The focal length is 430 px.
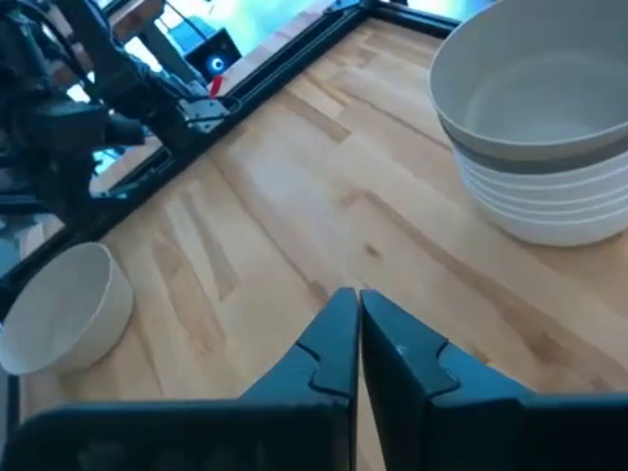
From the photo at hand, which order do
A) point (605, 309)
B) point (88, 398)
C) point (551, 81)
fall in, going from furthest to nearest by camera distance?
point (88, 398), point (551, 81), point (605, 309)

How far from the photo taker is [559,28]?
32.2 cm

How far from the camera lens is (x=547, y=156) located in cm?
25.3

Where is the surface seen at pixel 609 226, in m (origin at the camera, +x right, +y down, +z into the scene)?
(0.212, -0.006, 0.299)

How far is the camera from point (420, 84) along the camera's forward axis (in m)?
0.545

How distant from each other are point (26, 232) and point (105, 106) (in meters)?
0.505

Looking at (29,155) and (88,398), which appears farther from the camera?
(88,398)

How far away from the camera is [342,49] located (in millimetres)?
681

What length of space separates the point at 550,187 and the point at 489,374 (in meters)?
0.249

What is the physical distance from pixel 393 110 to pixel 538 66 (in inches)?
8.40

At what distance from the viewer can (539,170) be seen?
0.265m

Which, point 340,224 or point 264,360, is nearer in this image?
point 264,360

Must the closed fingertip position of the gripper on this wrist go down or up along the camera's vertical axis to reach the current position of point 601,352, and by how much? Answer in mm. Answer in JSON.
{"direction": "down", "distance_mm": 64}

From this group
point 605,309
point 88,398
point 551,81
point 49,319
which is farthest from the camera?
point 49,319

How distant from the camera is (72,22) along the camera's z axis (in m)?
0.537

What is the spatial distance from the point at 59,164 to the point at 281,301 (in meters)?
0.249

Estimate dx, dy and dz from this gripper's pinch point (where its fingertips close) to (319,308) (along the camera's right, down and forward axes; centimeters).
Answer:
(-0.8, 5.3, 31.3)

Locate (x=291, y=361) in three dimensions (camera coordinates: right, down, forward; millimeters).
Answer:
(-4, 20, 68)

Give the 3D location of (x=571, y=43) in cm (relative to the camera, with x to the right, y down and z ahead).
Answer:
(20.2, -15.0, 32.7)

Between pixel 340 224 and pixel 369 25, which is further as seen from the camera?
pixel 369 25

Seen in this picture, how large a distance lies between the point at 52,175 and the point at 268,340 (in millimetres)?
258

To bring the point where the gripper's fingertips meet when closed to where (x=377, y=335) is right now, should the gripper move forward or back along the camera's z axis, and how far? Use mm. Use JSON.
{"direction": "back", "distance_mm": 23}

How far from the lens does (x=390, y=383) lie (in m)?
0.080

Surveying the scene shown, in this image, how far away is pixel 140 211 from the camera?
26.51 inches

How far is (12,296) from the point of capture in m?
0.650

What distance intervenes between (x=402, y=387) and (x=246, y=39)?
288.7 cm

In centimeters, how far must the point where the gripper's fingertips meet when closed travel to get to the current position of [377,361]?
2.3
